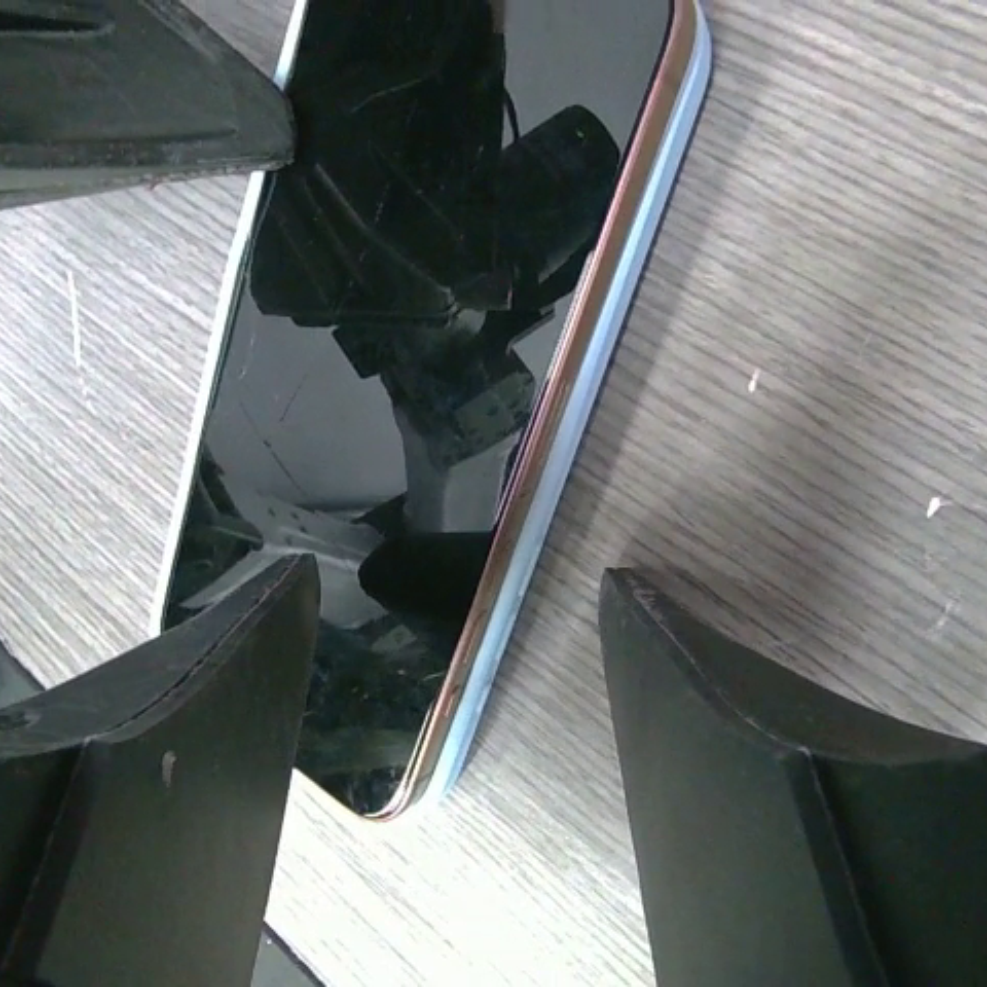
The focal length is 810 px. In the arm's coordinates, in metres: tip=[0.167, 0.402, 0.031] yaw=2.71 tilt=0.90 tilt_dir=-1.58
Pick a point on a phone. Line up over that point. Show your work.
Phone: at (432, 276)
Spot straight below the gripper: (460, 587)
Error right in the image: about -0.005 m
Error up in the image: about 0.058 m
Image right, in the arm's axes = (cos(yaw), sin(yaw)) = (cos(2.71), sin(2.71)) = (-0.908, 0.418)
Image up, in the arm's axes = (-sin(yaw), cos(yaw)) = (-0.418, -0.908)
Move = error right * image right + error up * image up = -0.005 * (-0.908, 0.418) + 0.058 * (-0.418, -0.908) = (-0.020, -0.055) m
Goal = tip + move = (0.167, 0.402) + (-0.020, -0.055) = (0.147, 0.347) m
Distance to move = sqrt((-0.020)^2 + (-0.055)^2) = 0.059 m
Already lined up (within 0.02 m)? 0.059 >= 0.02, so no
